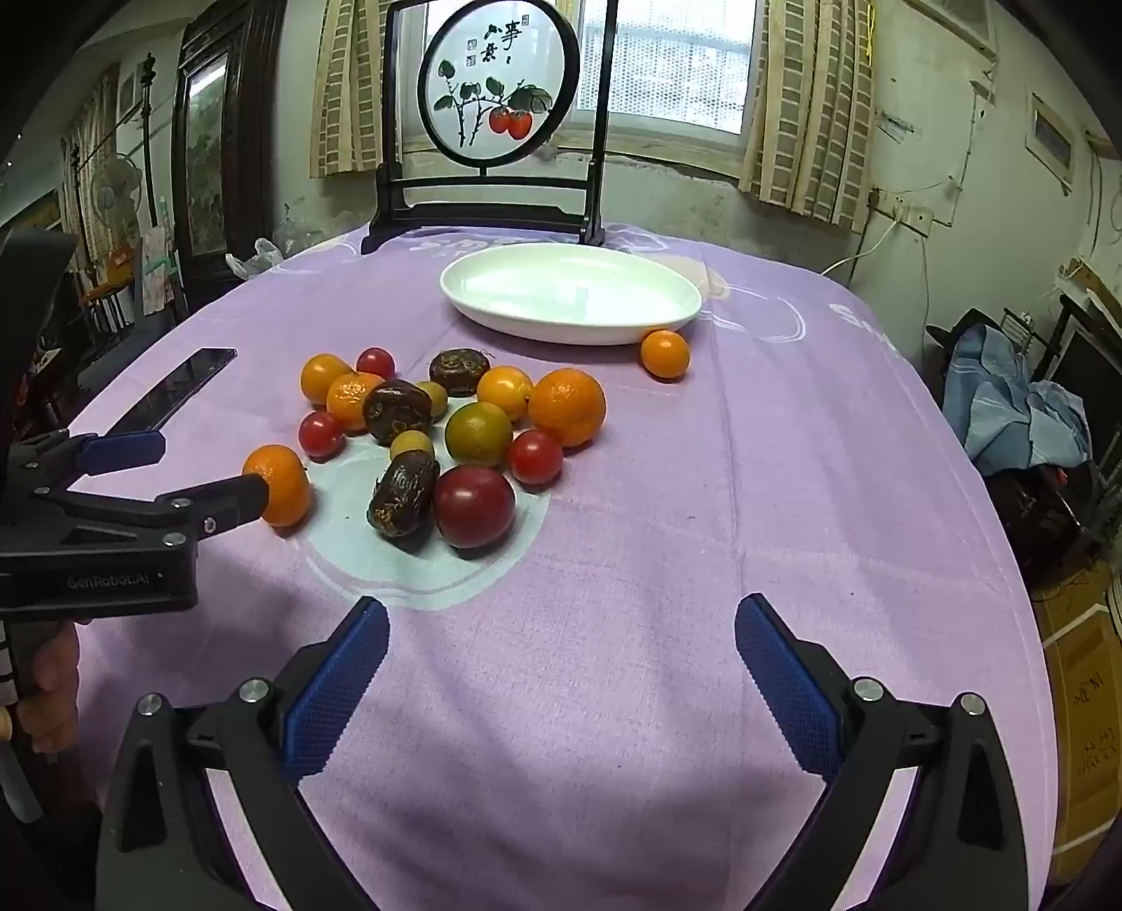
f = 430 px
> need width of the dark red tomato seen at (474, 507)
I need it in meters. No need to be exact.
0.04 m
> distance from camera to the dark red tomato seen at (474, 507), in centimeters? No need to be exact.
18 cm
